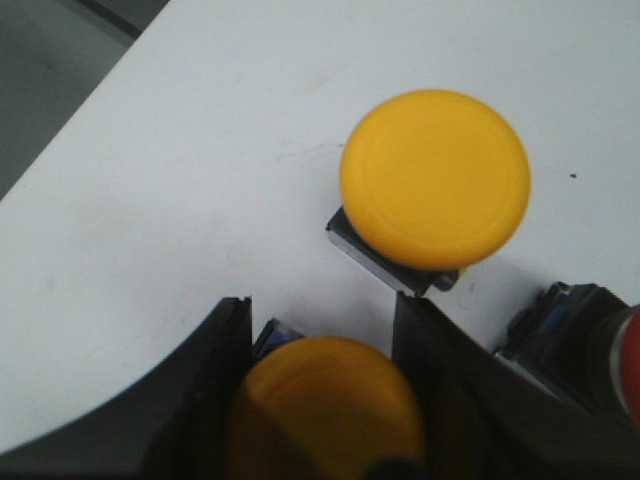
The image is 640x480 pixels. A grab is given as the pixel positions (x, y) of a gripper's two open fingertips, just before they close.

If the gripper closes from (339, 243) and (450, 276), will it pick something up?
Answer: No

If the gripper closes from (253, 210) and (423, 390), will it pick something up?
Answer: No

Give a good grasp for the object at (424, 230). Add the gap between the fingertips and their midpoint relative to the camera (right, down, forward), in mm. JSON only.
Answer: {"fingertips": [[315, 146], [518, 277]], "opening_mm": 61, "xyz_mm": [24, -2, 125]}

